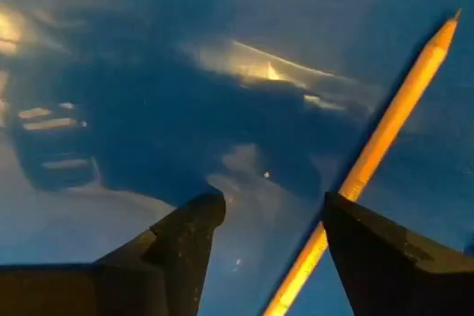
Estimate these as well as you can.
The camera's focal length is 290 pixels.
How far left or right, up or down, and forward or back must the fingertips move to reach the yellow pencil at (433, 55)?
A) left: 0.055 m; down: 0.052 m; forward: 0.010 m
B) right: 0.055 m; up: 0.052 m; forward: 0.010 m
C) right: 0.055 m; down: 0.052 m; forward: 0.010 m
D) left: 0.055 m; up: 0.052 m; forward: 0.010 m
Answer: B) right: 0.055 m; up: 0.052 m; forward: 0.010 m
